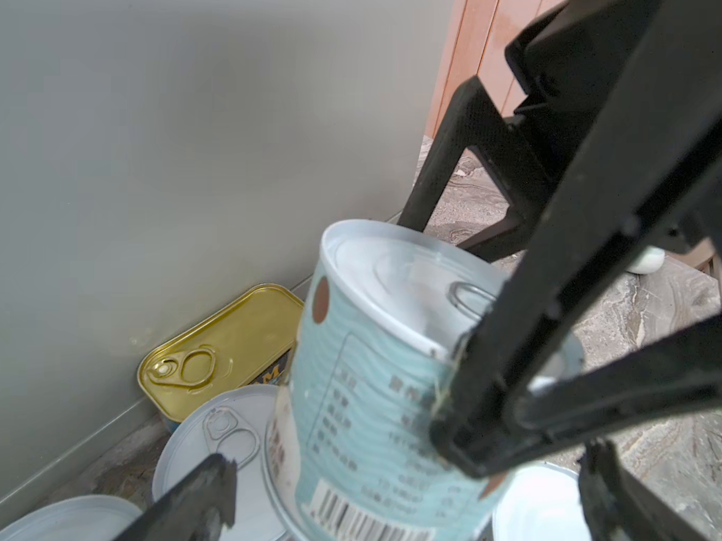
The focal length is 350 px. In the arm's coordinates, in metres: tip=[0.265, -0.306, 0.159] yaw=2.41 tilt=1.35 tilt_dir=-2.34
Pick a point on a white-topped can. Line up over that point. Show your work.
White-topped can: pixel (380, 509)
Going straight down, the gripper lands at: (399, 470)
Error right in the image: about -0.006 m
Error up in the image: about -0.011 m
Image right, in the arm's axes = (cos(yaw), sin(yaw)) = (cos(2.41), sin(2.41)) = (-0.744, 0.668)
Image up, in the arm's axes = (-sin(yaw), cos(yaw)) = (-0.668, -0.744)
Move = error right * image right + error up * image up = -0.006 * (-0.744, 0.668) + (-0.011) * (-0.668, -0.744) = (0.012, 0.004) m
Target = tip + move = (0.265, -0.306) + (0.012, 0.004) = (0.277, -0.302) m
Length of the move = sqrt(0.012^2 + 0.004^2) = 0.013 m
Lined up to begin with (within 0.02 m)? 0.013 < 0.02, so yes
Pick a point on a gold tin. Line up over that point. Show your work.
Gold tin: pixel (219, 357)
Going straight down, the gripper lands at: (399, 470)
Error right in the image: about -0.095 m
Error up in the image: about 0.095 m
Image right, in the arm's axes = (cos(yaw), sin(yaw)) = (cos(2.41), sin(2.41)) = (-0.744, 0.668)
Image up, in the arm's axes = (-sin(yaw), cos(yaw)) = (-0.668, -0.744)
Move = error right * image right + error up * image up = -0.095 * (-0.744, 0.668) + 0.095 * (-0.668, -0.744) = (0.007, -0.134) m
Target = tip + move = (0.265, -0.306) + (0.007, -0.134) = (0.272, -0.440) m
Length of the move = sqrt(0.007^2 + (-0.134)^2) = 0.134 m
Lined up to begin with (within 0.02 m)? 0.134 >= 0.02, so no
